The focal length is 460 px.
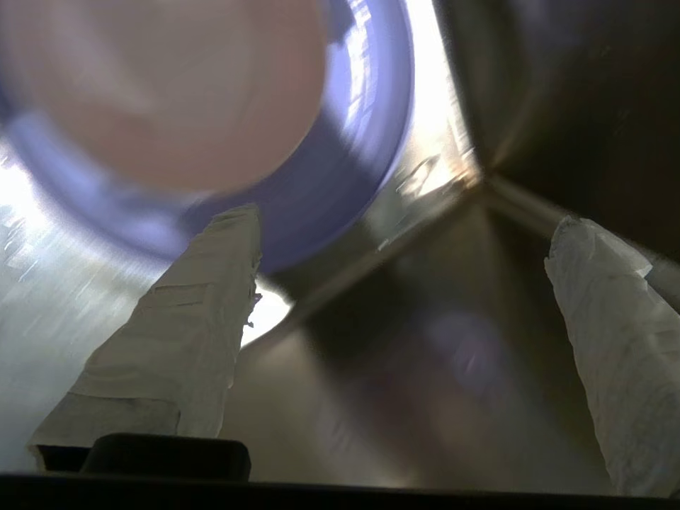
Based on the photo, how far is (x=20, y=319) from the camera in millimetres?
257

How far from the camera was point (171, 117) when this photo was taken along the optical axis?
22.4 centimetres

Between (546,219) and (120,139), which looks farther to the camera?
(546,219)

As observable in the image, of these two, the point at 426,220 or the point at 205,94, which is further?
the point at 426,220

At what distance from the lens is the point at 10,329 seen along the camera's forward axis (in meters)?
0.257

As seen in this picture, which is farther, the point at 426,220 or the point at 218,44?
the point at 426,220

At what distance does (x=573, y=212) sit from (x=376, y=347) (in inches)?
6.11

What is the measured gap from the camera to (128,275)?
26.9 cm

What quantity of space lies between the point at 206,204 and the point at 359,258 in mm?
116

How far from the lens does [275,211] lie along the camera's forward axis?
0.275m

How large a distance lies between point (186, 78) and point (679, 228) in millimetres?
254

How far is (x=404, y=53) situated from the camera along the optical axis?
25.6 centimetres

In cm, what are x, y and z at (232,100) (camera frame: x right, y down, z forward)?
(-5.4, -7.7, 23.1)

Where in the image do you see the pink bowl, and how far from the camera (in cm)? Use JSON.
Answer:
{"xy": [156, 93], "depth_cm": 21.7}

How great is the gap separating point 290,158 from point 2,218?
14.7 cm

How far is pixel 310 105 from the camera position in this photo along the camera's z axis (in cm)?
24.3

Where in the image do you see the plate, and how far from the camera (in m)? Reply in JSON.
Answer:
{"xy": [347, 178], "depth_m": 0.275}

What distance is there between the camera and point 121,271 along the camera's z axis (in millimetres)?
268

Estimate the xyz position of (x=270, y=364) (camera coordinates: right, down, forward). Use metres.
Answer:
(-0.048, 0.076, 0.317)
